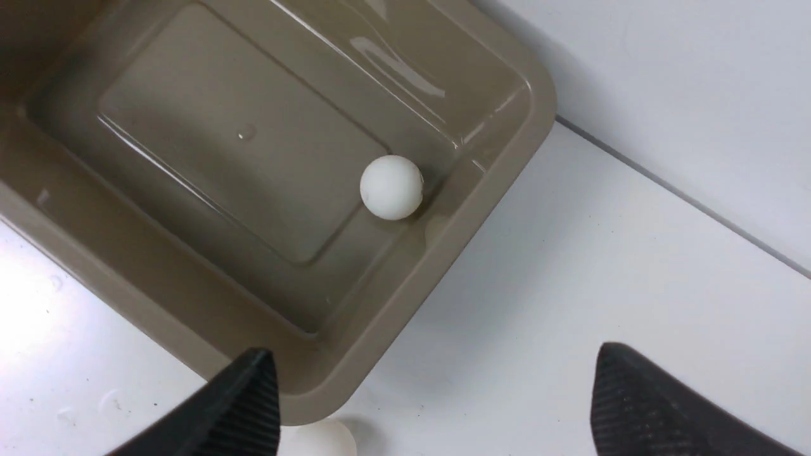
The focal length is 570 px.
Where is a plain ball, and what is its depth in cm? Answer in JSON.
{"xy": [393, 176], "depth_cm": 33.8}
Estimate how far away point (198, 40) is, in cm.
37.8
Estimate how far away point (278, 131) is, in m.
0.375
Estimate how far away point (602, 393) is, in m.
0.113
